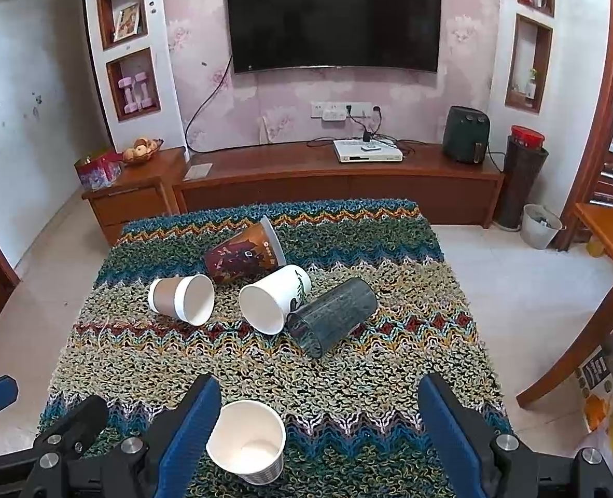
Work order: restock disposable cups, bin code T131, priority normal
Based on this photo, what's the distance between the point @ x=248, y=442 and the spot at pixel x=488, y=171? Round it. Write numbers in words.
six feet

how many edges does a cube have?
12 edges

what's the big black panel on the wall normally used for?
It's a TV, used for watching shows and videos.

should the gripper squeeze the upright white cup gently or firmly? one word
Gently

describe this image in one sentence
A robot gripper reaches over a table with a patterned zigzag cloth and several cups on it, in a living room with a wall-mounted TV and a low wooden cabinet.

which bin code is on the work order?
T131

